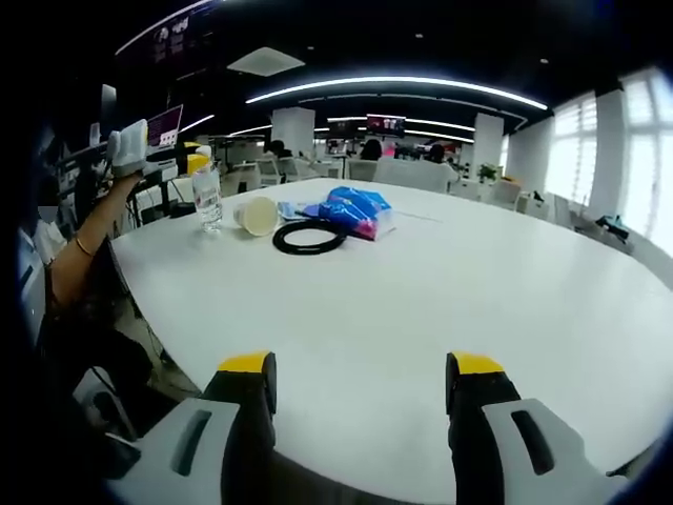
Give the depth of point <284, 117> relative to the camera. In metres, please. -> approx. 5.0m
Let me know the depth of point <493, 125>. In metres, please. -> approx. 4.3m
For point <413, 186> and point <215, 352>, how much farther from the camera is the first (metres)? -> approx. 1.5m
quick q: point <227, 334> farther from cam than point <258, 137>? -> no
